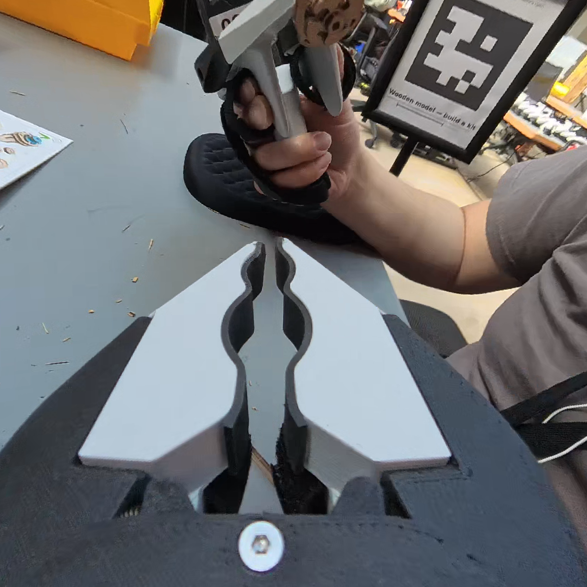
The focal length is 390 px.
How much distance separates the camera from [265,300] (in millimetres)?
285

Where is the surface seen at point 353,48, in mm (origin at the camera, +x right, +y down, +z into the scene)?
(567, -2387, 3663)

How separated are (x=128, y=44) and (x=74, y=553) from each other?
54.3 centimetres

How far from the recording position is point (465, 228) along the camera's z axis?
0.421 meters

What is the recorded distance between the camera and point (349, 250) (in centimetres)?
38.4

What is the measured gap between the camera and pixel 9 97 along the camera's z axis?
0.311m

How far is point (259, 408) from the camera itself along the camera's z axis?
224mm

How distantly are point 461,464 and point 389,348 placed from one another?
0.028 meters

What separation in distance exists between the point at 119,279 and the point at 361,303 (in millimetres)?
190

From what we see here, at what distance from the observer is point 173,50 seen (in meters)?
0.547

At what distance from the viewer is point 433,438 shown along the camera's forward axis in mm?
70

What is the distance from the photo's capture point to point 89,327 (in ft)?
0.686

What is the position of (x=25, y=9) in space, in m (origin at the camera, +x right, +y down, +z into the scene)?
(-0.301, -0.319, 0.401)

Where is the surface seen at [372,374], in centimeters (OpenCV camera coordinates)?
(1.6, 1.6, 8.2)

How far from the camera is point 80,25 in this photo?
419mm
